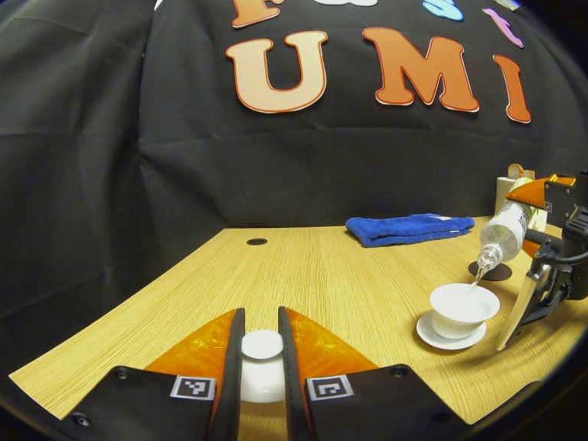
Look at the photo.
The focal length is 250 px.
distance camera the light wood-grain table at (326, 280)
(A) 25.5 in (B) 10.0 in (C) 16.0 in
C

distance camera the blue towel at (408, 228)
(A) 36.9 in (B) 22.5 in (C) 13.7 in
B

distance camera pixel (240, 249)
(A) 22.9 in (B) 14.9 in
A

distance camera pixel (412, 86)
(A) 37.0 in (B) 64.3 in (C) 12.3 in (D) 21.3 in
D

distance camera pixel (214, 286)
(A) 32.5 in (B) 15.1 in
B

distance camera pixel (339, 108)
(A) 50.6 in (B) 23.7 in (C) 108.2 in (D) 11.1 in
B

